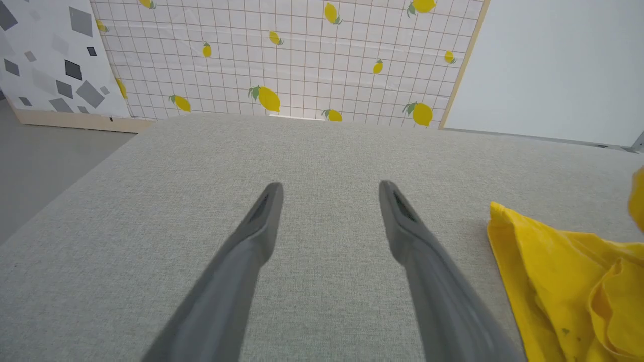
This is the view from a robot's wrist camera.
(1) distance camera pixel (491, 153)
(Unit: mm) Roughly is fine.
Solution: ~378 mm
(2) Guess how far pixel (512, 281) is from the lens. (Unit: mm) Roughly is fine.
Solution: ~195 mm
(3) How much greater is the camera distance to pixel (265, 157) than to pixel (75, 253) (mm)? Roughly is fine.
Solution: ~125 mm
